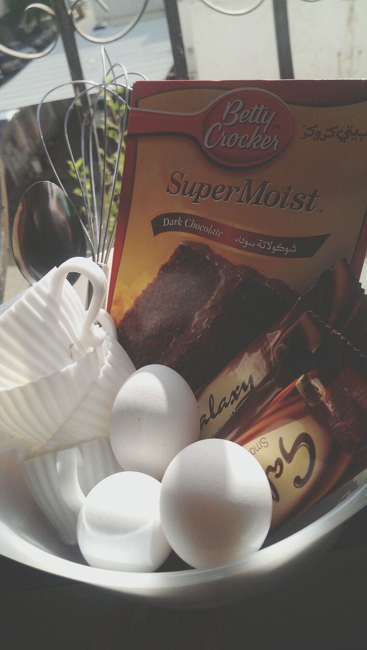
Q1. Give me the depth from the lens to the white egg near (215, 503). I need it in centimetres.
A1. Roughly 26.9 centimetres.

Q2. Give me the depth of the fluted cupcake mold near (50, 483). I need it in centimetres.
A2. Roughly 32.2 centimetres.

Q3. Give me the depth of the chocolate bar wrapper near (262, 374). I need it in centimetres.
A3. Roughly 32.9 centimetres.

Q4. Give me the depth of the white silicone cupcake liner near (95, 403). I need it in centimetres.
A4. Roughly 33.6 centimetres.

